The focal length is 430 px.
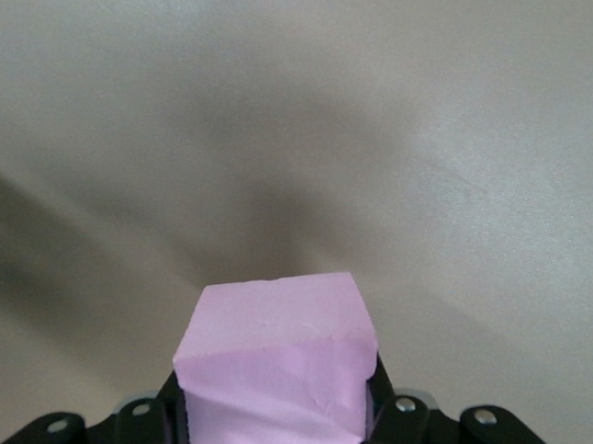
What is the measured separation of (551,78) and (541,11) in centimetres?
3.7

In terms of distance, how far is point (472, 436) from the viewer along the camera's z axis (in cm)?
10.1

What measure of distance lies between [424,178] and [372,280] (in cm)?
7.0

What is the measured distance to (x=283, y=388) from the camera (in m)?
0.127

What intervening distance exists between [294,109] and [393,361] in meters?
0.171

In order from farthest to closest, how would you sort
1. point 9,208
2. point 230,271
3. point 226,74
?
point 9,208, point 230,271, point 226,74

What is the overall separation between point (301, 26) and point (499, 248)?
0.579 feet

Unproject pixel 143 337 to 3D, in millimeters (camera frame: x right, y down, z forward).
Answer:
(-107, 80, 302)

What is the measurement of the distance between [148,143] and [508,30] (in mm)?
227

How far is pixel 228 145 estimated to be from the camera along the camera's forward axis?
0.268 meters

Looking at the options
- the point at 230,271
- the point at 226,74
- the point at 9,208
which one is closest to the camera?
the point at 226,74

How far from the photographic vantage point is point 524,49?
228 mm

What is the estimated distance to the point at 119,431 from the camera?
107 mm

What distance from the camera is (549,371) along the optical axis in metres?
0.256

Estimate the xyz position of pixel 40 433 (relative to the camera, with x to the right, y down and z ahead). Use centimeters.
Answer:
(-6.1, 5.0, 10.4)

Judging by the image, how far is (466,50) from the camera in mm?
233

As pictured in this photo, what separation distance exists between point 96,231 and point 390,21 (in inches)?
9.22

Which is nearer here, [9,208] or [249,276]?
[249,276]

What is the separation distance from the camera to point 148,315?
298mm

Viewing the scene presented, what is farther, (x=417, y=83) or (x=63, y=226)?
(x=63, y=226)

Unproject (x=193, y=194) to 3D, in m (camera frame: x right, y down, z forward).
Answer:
(-0.066, -0.018, 0.278)

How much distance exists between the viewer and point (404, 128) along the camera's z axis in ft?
0.810
